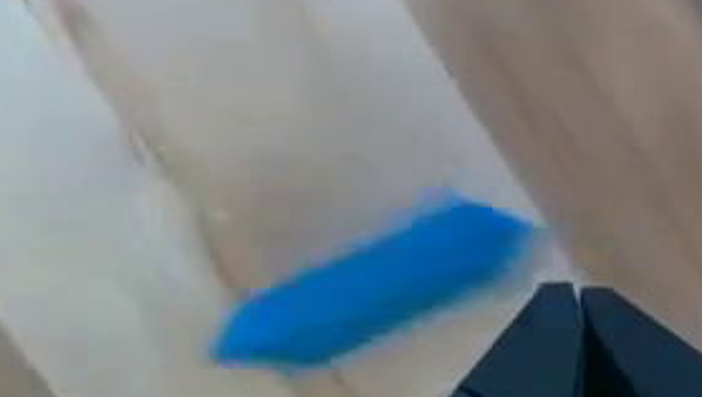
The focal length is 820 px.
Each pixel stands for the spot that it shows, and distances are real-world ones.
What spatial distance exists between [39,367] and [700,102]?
0.121m

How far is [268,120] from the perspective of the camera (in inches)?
5.52

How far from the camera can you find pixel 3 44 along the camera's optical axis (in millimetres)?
145

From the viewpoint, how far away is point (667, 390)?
71 mm

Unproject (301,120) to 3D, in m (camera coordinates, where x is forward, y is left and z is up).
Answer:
(0.139, 0.007, 0.013)

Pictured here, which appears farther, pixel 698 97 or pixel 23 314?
pixel 23 314

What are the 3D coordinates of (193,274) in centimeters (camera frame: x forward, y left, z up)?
(14.6, 2.6, -1.3)

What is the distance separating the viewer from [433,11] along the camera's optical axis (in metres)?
0.133

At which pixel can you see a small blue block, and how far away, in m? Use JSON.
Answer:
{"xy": [367, 284], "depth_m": 0.142}

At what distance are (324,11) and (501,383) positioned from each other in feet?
0.261

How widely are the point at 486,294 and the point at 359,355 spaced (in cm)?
2.4

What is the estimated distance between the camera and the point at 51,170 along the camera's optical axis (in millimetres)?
147

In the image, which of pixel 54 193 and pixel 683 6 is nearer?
pixel 683 6

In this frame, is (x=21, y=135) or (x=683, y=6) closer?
(x=683, y=6)

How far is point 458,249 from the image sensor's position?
0.139m

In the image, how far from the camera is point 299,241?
0.143 metres

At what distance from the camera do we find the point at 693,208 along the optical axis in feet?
0.431
